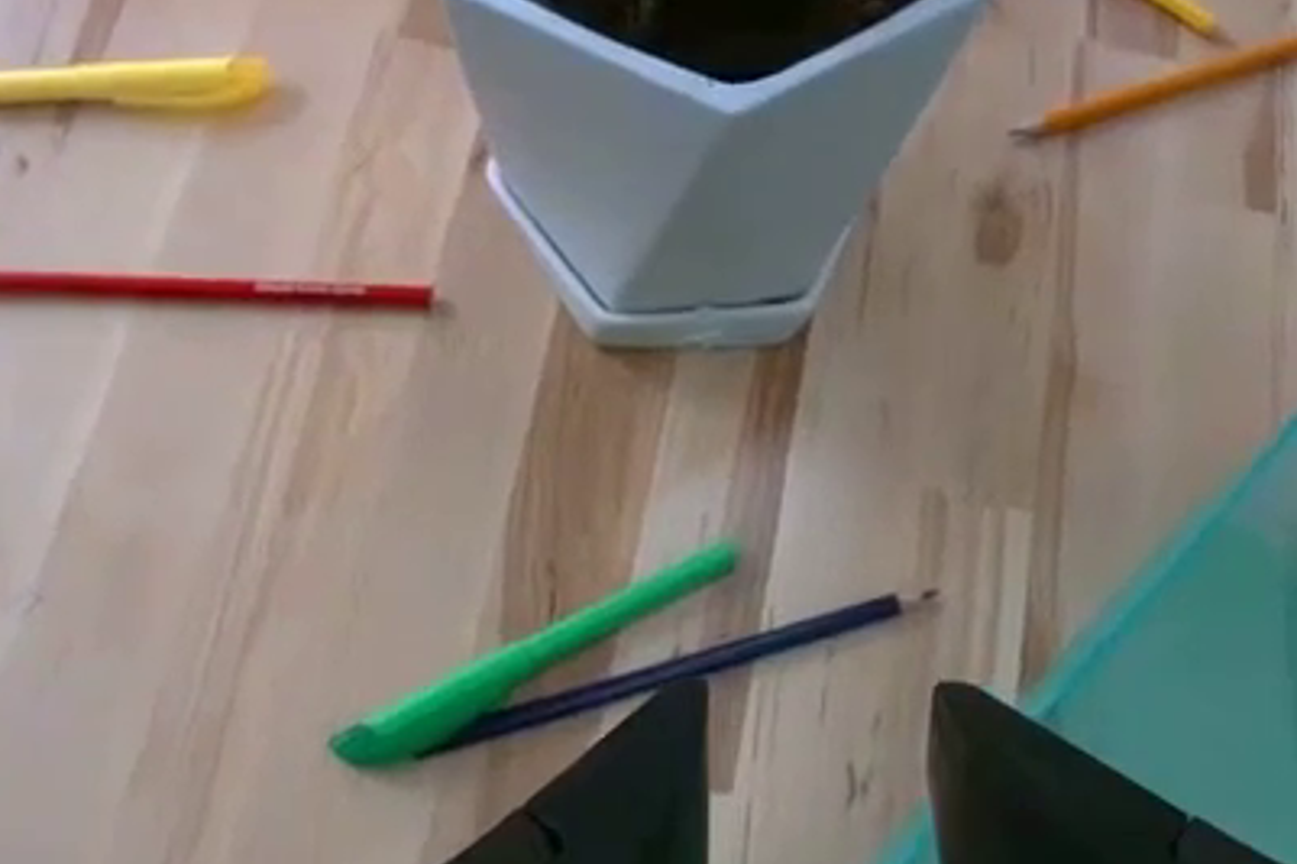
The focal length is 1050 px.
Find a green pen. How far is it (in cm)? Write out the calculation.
Location: (392, 736)
Endpoints: (348, 760), (740, 552)
Span in the image = √((740 - 348)² + (760 - 552)²) = 444 px
Actual span ≈ 13.5 cm
Distance = focal length · actual span / span in the image = 1050 · 13.5 / 444 = 31.9 cm
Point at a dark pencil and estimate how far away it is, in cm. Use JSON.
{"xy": [852, 619], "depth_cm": 34.3}
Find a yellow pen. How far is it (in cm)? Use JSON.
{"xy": [185, 85], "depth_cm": 36.5}
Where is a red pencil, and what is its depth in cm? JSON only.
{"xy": [11, 283], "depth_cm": 33.9}
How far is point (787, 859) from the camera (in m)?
0.322
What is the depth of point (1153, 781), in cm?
34.3
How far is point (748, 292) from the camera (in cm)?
33.9
